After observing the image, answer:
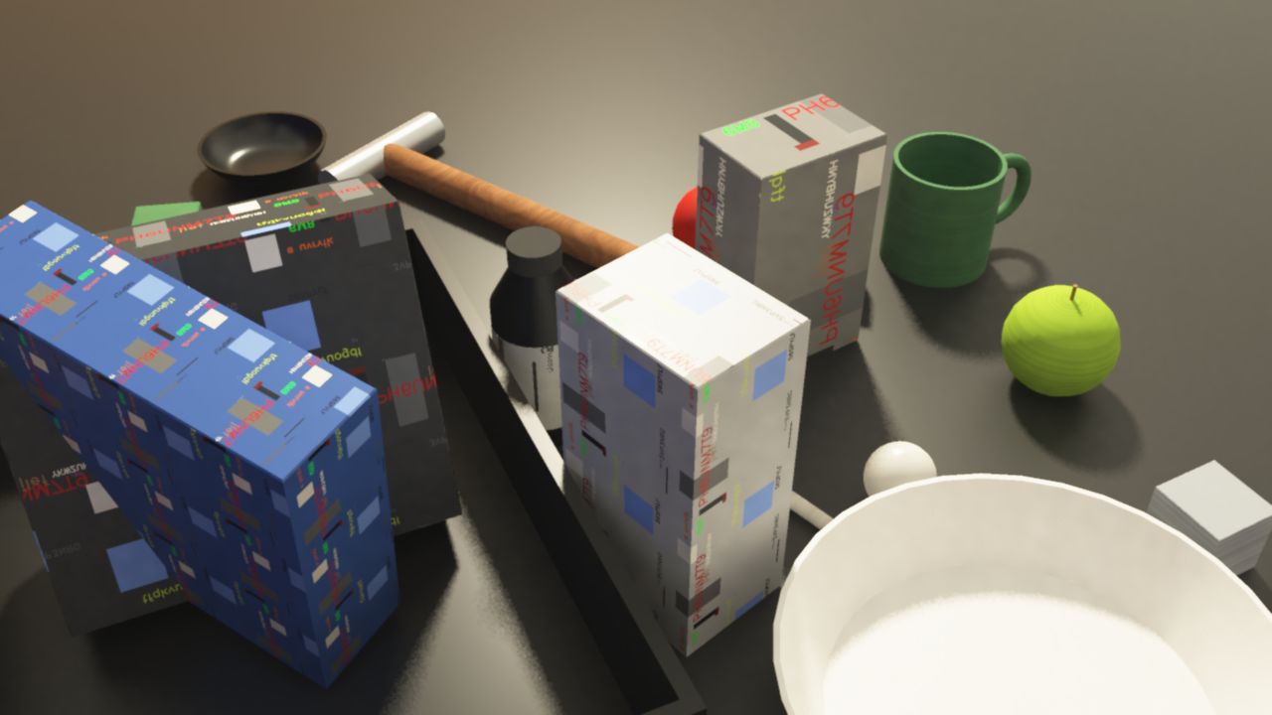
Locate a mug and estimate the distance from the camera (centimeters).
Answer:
(944, 217), 84.0 centimeters

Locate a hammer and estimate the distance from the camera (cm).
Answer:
(468, 190), 92.9 cm

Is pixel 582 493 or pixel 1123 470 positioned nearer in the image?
pixel 582 493

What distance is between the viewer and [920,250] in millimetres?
862

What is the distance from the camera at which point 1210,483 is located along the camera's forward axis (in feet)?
2.199

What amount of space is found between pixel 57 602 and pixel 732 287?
15.22 inches

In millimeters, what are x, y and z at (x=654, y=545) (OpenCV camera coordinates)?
(9, 90, 609)

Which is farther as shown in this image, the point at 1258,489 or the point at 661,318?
the point at 1258,489

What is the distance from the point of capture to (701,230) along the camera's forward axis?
2.530 ft

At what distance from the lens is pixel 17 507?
2.330ft

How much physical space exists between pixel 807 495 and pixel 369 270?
0.910 feet

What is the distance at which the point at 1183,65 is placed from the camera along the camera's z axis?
1134 mm

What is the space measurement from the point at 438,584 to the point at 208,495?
164mm

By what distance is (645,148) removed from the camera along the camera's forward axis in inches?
40.16

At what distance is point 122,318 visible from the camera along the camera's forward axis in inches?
21.16

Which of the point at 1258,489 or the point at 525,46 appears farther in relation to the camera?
the point at 525,46

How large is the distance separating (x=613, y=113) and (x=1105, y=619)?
59.3 centimetres

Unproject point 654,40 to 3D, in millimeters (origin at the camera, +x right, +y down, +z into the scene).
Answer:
(17, -291, 1170)

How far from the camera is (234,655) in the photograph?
2.076 feet
